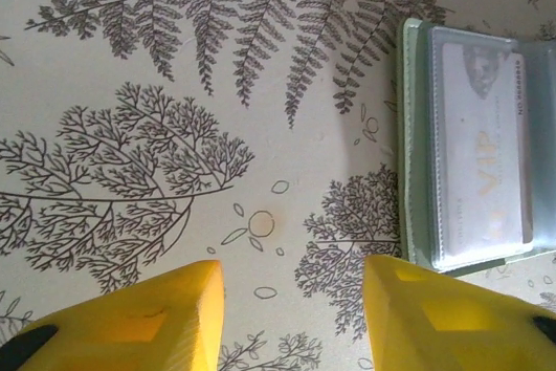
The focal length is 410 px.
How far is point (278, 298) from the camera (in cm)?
13.6
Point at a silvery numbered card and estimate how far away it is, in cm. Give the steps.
Pixel: (482, 221)
Edges: (474, 33), (482, 260)
Size in pixels = √((482 − 474)² + (260 − 33)²) = 227 px
Real size ≈ 9.5 cm
Distance from the camera = focal length × real size ÷ size in pixels = 410 × 9.5 ÷ 227 = 17.2 cm
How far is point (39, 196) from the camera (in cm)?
10.8
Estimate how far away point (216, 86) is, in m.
0.132
